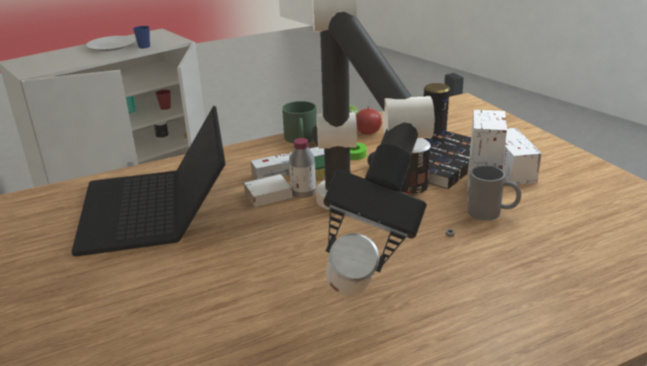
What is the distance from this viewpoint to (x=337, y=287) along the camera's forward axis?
97.9cm

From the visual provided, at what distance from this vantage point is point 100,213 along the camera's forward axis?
1.330m

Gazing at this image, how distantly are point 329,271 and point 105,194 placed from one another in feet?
2.216

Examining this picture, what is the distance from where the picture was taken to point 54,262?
1196 millimetres

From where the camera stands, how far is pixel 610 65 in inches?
154.46

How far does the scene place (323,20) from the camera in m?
1.133

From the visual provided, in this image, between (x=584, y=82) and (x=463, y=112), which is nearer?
(x=463, y=112)

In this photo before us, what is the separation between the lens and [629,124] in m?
3.885

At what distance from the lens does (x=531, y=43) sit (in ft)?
14.175

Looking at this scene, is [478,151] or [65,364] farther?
[478,151]

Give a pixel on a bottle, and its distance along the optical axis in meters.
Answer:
[302,170], 1.351 meters

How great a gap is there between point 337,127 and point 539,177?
1.663ft

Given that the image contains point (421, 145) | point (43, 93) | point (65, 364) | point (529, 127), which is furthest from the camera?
point (43, 93)

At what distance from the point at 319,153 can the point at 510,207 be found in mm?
462

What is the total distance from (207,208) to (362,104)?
306.1cm

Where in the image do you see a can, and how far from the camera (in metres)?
(352, 264), 0.923 metres

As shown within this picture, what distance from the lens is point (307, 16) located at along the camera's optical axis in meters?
6.223

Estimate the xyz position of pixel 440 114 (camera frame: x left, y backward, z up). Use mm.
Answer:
(-303, -1628, 177)

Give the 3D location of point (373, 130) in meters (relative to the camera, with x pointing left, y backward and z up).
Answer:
(-0.130, -1.641, 0.138)
